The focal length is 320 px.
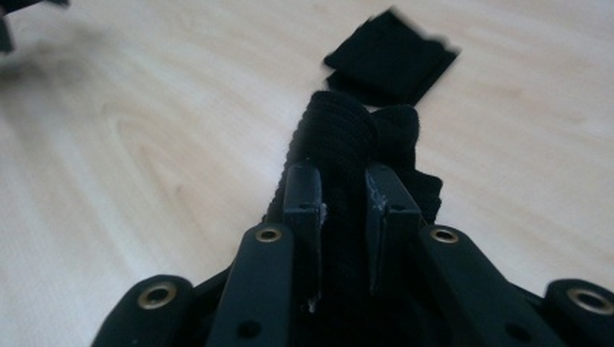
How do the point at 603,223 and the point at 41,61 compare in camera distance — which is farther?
the point at 41,61

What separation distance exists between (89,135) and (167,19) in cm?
17.0

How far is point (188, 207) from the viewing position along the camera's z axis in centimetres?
18.9

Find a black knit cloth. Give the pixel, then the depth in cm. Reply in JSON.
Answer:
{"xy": [341, 138], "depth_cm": 9.6}

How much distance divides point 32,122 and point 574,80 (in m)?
0.42

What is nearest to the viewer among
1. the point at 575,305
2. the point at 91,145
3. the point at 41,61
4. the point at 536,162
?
the point at 575,305

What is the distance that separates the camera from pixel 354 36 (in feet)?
0.81

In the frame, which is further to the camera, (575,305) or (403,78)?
(403,78)

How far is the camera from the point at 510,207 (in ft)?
0.58

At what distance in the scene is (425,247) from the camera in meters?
0.06

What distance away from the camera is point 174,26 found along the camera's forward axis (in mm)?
322

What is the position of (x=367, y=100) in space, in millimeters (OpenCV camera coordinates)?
(44, -52, 227)

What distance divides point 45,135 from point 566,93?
390 mm

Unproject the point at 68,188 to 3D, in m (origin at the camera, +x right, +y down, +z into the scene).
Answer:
(-0.153, 0.010, 0.202)

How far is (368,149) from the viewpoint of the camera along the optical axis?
100mm

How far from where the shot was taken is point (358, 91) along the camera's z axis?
22.8 cm

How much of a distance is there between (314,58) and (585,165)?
20.7 centimetres

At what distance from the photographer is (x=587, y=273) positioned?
154mm
